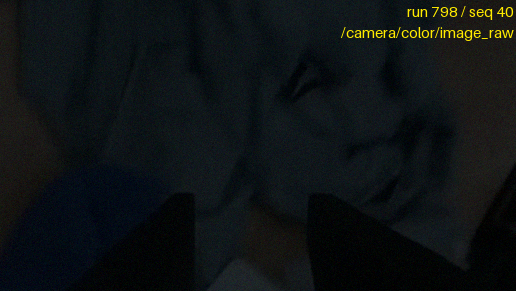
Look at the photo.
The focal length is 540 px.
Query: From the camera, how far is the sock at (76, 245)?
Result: Somewhere near 201 mm.
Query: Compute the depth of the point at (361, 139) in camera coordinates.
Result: 284 mm or so.
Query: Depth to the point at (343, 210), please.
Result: The point at (343, 210) sits about 98 mm away.
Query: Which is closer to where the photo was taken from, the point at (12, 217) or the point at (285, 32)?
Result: The point at (12, 217), I think.
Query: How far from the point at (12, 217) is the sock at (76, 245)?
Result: Looks like 30 mm.
